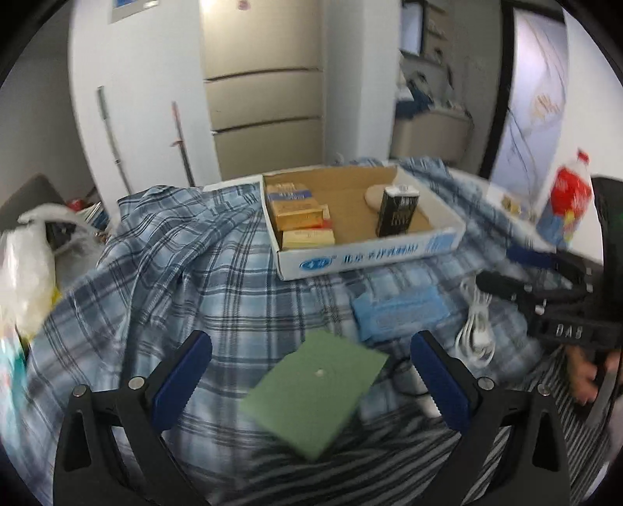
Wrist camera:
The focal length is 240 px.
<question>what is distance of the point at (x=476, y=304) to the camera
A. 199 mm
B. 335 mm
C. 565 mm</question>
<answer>A</answer>
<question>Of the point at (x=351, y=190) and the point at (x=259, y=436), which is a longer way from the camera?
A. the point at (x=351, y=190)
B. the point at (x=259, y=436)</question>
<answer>A</answer>
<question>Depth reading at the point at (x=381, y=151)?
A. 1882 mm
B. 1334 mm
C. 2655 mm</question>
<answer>B</answer>
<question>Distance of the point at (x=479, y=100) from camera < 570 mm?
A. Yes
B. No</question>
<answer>B</answer>
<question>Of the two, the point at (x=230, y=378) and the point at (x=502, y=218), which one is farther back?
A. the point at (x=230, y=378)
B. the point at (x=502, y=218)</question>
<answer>B</answer>
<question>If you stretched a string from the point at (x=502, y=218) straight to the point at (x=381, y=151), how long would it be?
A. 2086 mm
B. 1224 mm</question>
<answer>B</answer>
